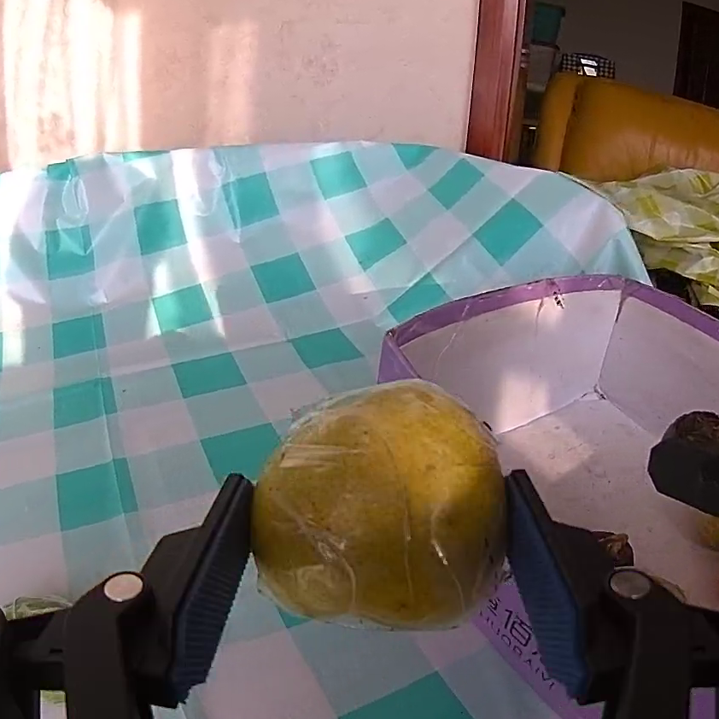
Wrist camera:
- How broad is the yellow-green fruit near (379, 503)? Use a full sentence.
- The physical width of the yellow-green fruit near (379, 503) comes out to 54 mm.
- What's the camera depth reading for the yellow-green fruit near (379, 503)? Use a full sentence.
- The distance between the lens and the yellow-green fruit near (379, 503) is 100 mm.
